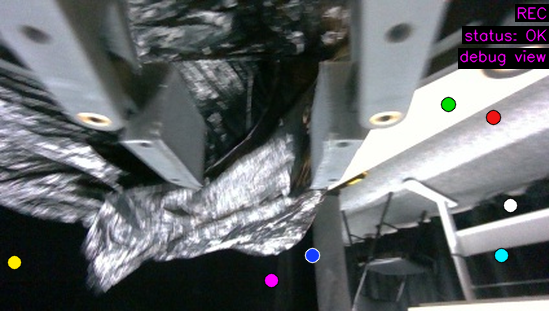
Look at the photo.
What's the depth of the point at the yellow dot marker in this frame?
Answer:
0.63 m
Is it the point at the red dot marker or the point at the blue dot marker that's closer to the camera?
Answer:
the point at the red dot marker
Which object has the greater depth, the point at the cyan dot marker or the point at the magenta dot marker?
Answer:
the point at the cyan dot marker
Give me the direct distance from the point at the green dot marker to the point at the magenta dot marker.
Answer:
1.12 m
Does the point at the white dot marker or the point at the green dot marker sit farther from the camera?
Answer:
the point at the white dot marker
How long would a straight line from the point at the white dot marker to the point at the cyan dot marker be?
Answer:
0.31 m
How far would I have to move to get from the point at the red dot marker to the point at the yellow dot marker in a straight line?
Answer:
1.74 m
